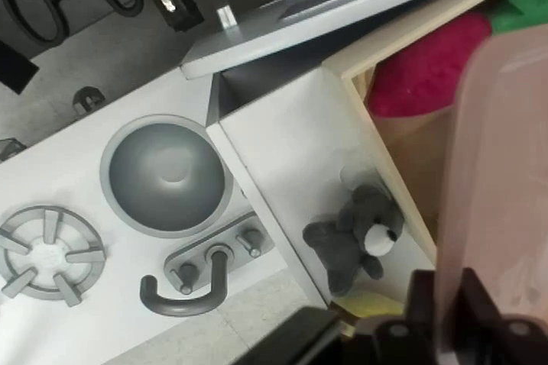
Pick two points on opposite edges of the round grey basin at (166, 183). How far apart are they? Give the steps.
Real span ≈ 15.8 cm
Edges: (130, 122), (195, 233)
Span in pixels = √((195 − 130)² + (233 − 122)²) = 129 px
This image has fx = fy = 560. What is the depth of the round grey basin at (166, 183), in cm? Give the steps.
Depth = focal length × real span / span in pixels = 560 × 15.8 / 129 = 68.6 cm
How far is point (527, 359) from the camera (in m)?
0.12
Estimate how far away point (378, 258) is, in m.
0.35
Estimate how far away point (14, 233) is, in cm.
69.7
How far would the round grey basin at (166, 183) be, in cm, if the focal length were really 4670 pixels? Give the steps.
Depth = focal length × real span / span in pixels = 4670 × 15.8 / 129 = 572.0 cm
